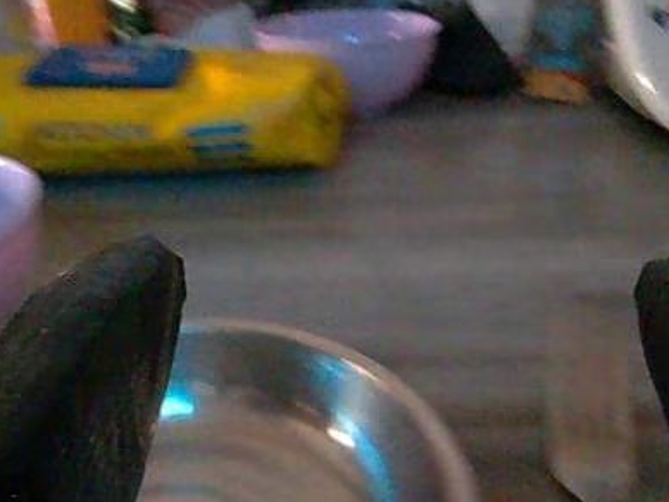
Along the camera's viewing axis, point (307, 501) is 17.7 centimeters out.
From the look of it, the fork at (592, 452) is 19.5 centimeters from the camera.
The distance from point (307, 501) to the steel plate at (302, 497) is 0.2 centimeters.
The vector from point (306, 83) to the fork at (592, 452) has a length of 24.4 centimeters.
